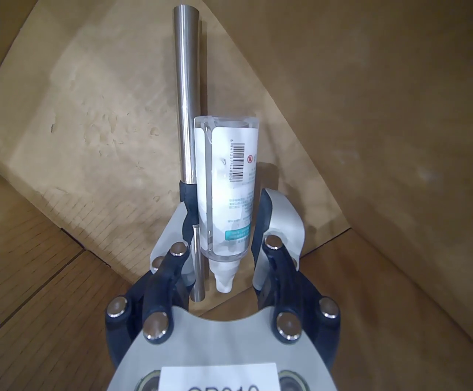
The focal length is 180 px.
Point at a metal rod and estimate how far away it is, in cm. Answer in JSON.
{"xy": [186, 29], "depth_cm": 9.8}
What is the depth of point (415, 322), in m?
0.086
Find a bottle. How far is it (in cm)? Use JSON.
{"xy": [225, 143], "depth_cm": 9.9}
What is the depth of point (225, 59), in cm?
11.5
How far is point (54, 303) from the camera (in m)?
0.134
